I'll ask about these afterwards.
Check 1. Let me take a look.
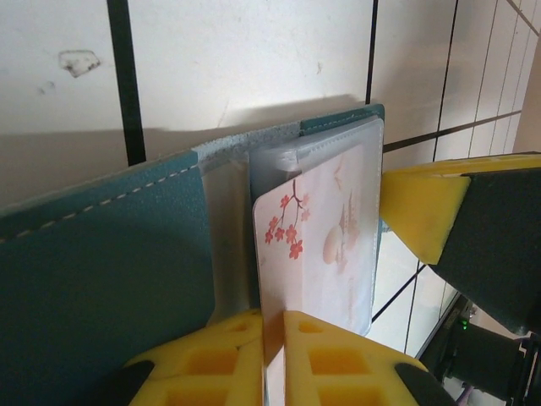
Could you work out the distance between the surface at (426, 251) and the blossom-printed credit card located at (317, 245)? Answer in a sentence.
The real-world distance between the surface at (426, 251) and the blossom-printed credit card located at (317, 245) is approximately 48 millimetres.
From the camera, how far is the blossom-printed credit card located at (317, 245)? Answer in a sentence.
By my estimate, the blossom-printed credit card located at (317, 245) is 98 millimetres from the camera.
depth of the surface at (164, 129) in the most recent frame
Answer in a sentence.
From where the picture was taken, the surface at (164, 129) in the most recent frame is about 72 millimetres away.
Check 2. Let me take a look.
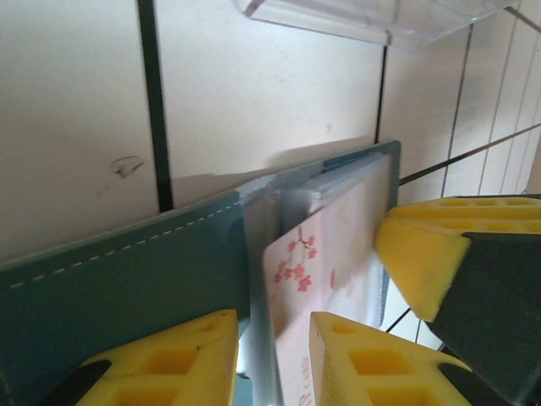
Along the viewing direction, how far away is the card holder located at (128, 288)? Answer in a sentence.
The card holder located at (128, 288) has a depth from the camera of 70 millimetres.
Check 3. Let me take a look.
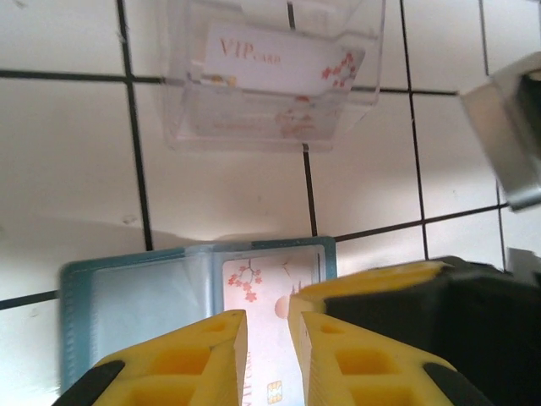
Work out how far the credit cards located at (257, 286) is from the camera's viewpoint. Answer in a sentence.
Seen from the camera, the credit cards located at (257, 286) lie at a depth of 192 millimetres.
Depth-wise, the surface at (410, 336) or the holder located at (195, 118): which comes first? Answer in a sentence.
Between the surface at (410, 336) and the holder located at (195, 118), the lens is nearest to the surface at (410, 336).
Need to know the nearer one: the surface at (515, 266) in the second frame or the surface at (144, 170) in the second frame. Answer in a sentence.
For the surface at (515, 266) in the second frame versus the surface at (144, 170) in the second frame, closer to the camera is the surface at (144, 170) in the second frame.
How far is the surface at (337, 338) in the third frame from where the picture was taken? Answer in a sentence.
The surface at (337, 338) in the third frame is at a depth of 73 millimetres.
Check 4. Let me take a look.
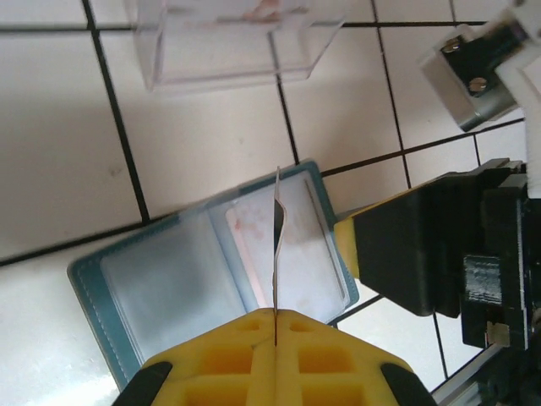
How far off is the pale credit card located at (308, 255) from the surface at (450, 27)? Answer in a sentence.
The Euclidean distance from the surface at (450, 27) to the pale credit card located at (308, 255) measures 251 millimetres.
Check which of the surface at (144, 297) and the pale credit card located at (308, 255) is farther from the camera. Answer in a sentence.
Depth comparison of the surface at (144, 297) and the pale credit card located at (308, 255): the farther is the pale credit card located at (308, 255).
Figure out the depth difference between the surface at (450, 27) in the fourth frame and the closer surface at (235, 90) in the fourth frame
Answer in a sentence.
The difference in camera distance, the surface at (450, 27) in the fourth frame minus the surface at (235, 90) in the fourth frame, is 98 millimetres.
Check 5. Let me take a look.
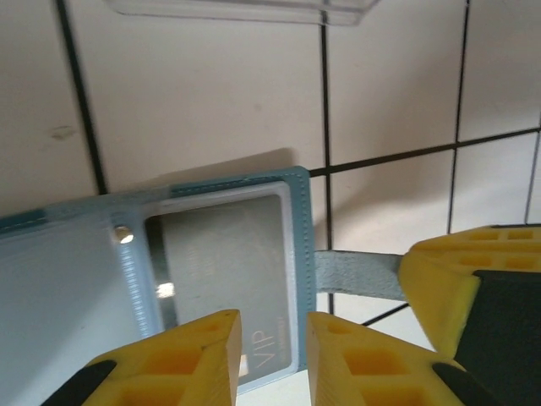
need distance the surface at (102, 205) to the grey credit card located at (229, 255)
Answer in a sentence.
The distance from the surface at (102, 205) to the grey credit card located at (229, 255) is 52 millimetres.
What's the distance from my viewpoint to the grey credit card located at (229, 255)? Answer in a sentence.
The distance between the lens and the grey credit card located at (229, 255) is 140 millimetres.
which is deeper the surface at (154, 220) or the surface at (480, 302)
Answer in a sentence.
Between the surface at (154, 220) and the surface at (480, 302), the more distant from the lens is the surface at (154, 220).
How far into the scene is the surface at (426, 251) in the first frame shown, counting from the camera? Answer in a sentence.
The camera is separated from the surface at (426, 251) in the first frame shown by 120 millimetres.
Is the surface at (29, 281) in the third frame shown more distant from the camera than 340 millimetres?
nope
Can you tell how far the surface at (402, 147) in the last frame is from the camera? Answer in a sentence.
The distance from the camera to the surface at (402, 147) in the last frame is 186 millimetres.
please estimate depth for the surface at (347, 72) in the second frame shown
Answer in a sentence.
The range from the camera to the surface at (347, 72) in the second frame shown is 119 millimetres.
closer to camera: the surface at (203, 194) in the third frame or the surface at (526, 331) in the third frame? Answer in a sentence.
Weighing the surface at (203, 194) in the third frame against the surface at (526, 331) in the third frame for camera distance, the nearer is the surface at (526, 331) in the third frame.
